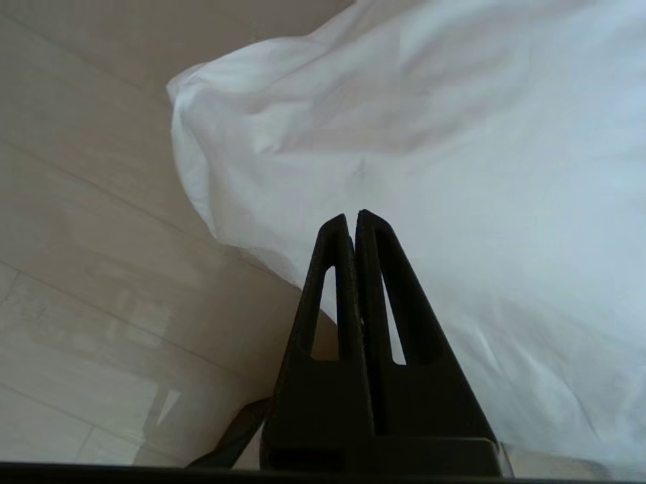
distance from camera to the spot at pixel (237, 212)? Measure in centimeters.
38.9 cm

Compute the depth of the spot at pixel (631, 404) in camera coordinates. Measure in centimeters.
38.6 cm

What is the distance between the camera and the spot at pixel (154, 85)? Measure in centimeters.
78.8 cm

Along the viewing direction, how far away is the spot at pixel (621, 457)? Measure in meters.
0.477 m

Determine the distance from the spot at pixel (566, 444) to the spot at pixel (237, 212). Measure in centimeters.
45.9 cm

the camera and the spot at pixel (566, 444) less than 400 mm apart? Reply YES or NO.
NO

